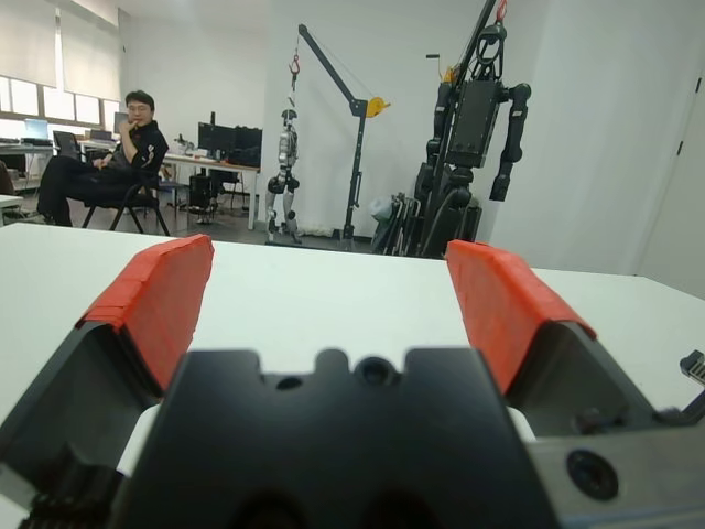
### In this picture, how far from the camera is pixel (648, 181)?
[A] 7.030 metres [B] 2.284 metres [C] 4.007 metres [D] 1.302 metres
B

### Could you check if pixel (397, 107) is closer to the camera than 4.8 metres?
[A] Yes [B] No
A

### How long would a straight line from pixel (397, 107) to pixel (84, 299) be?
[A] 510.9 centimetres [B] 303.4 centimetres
B

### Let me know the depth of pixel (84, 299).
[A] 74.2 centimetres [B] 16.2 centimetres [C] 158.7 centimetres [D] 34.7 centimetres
D

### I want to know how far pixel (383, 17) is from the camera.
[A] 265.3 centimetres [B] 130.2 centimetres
A

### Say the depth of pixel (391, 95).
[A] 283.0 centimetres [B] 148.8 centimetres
A

